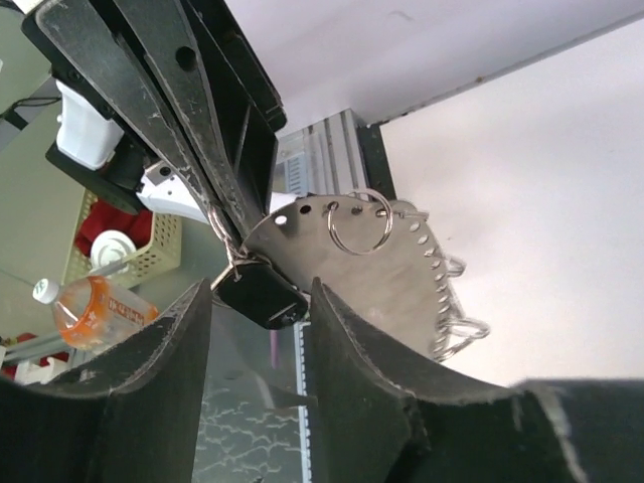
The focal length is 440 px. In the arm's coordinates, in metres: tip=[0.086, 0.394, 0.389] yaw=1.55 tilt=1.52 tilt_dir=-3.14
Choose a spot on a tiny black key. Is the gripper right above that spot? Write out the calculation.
Tiny black key: pixel (261, 294)
Where the gripper would land: (264, 295)
Offset right in the image ≈ -0.003 m
Offset up in the image ≈ 0.002 m
Image right, in the arm's axes = (cos(yaw), sin(yaw)) = (cos(1.55), sin(1.55)) = (0.021, 1.000)
Image up, in the arm's axes = (-sin(yaw), cos(yaw)) = (-1.000, 0.021)
Move = offset right · image right + offset up · image up = -0.003 · (0.021, 1.000) + 0.002 · (-1.000, 0.021) = (-0.002, -0.003) m
Goal = tip + move = (0.086, 0.394) + (-0.002, -0.003) = (0.084, 0.391) m
Length of the move = √((-0.002)² + (-0.003)²) = 0.004 m
Lined up (within 0.02 m)? 0.004 < 0.02, so yes
